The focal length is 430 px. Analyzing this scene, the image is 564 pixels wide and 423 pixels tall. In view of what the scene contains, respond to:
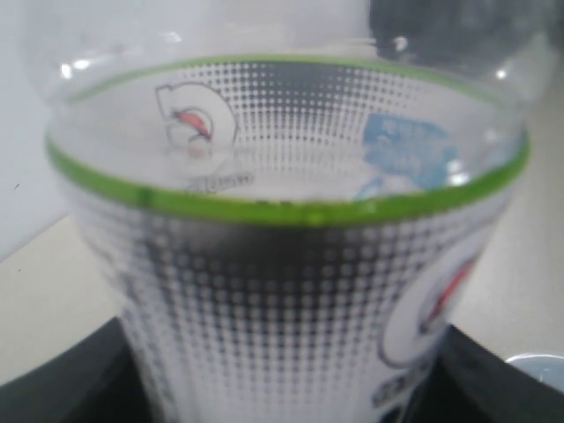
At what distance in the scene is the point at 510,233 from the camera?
0.245 meters

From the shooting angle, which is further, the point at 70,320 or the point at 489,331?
the point at 70,320

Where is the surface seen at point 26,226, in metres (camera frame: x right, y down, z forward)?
(-0.203, 0.027, 0.351)

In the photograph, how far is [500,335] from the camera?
0.630 ft

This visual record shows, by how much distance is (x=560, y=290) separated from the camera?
205 mm

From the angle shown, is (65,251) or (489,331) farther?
(65,251)

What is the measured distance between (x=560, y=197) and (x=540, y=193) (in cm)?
1.1

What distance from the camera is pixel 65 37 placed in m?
0.364

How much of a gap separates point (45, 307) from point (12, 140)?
142mm

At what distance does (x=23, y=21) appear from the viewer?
0.330m

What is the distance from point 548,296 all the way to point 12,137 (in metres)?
0.364

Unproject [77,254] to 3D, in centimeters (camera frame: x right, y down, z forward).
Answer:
(-14.7, 4.5, 31.5)

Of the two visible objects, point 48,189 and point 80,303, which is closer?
point 80,303

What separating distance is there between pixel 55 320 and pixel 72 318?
0.011m

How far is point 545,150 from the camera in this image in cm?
31.5

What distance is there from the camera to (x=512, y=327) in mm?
195

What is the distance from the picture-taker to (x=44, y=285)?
0.942 feet
